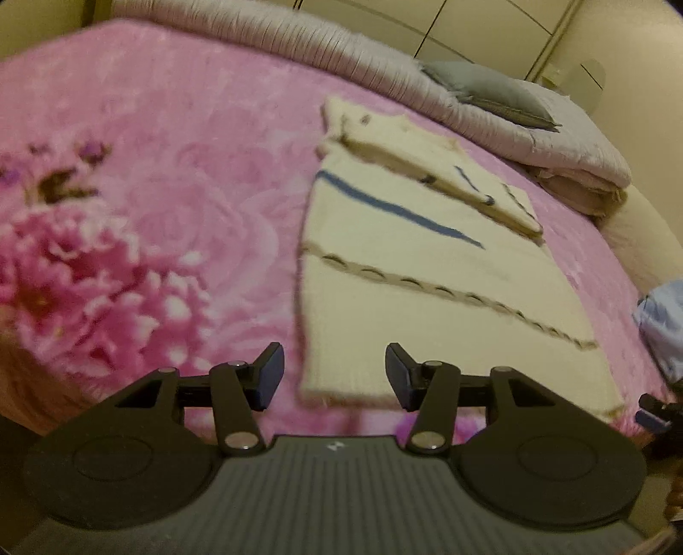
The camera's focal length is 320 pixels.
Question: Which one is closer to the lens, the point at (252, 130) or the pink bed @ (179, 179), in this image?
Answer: the pink bed @ (179, 179)

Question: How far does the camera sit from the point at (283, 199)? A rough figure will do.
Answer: 30 centimeters

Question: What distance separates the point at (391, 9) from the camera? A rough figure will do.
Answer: 144 centimeters

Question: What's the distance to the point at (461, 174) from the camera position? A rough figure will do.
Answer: 53 centimeters

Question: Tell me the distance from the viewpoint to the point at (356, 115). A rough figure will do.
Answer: 50 centimeters

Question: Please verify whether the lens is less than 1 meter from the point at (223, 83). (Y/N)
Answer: Y

